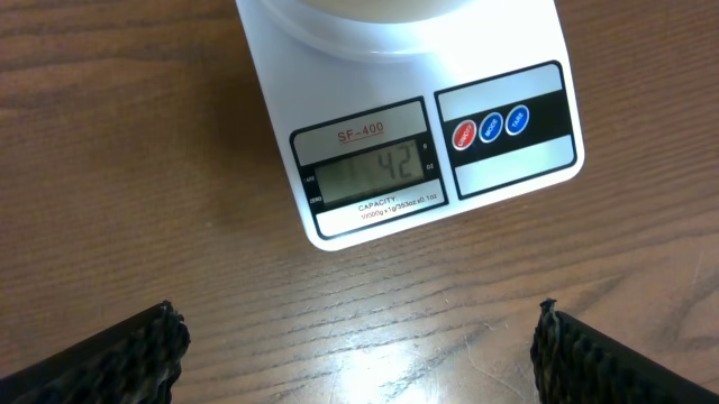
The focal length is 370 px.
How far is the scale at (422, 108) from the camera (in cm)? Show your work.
Real size ~ 14.8 cm
Edges: (274, 129), (565, 45)
Size in the image = sqrt((565 - 274)**2 + (129 - 45)**2) = 303 px
Depth = focal length * real size / size in the image = 370 * 14.8 / 303 = 18.1 cm
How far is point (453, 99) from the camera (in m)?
0.18
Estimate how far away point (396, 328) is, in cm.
19.7
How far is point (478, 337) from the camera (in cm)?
20.2
